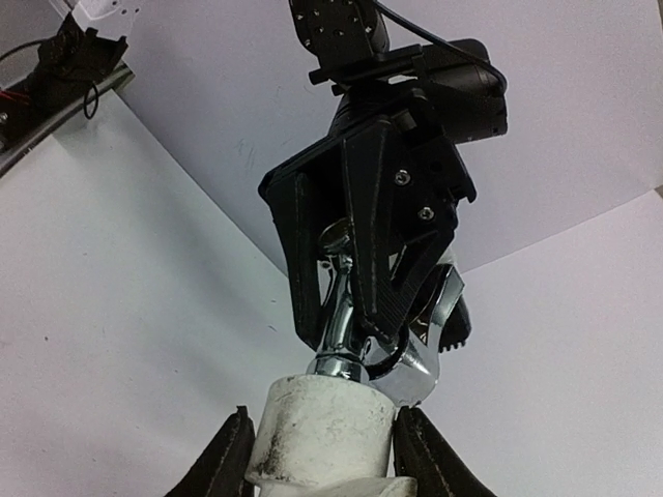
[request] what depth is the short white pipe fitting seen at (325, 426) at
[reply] 7.6 cm
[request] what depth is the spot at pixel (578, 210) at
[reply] 68.1 cm
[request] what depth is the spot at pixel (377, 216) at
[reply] 12.1 cm
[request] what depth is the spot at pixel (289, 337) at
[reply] 71.7 cm
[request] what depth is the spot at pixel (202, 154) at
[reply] 61.8 cm
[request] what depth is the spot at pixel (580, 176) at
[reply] 61.8 cm
